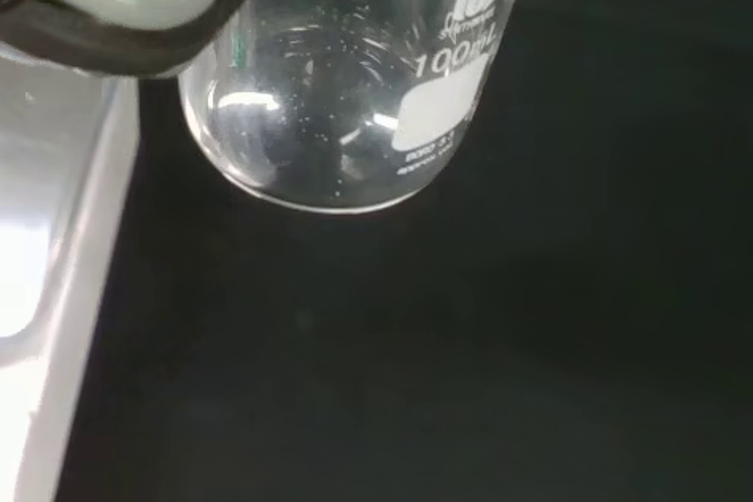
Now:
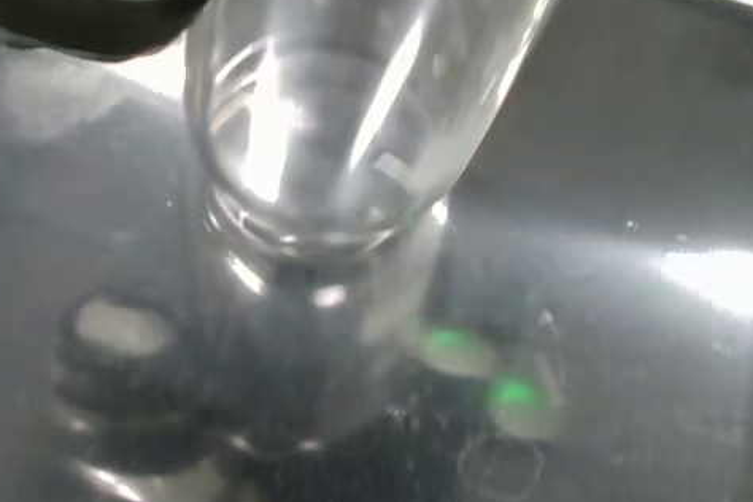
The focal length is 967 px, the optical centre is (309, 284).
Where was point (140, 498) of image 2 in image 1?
out of view
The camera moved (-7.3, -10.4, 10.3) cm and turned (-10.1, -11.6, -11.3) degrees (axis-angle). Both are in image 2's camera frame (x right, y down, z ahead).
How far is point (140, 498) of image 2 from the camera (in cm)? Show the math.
In image 1: out of view, so can't triangulate
Depth ~ 14.4 cm
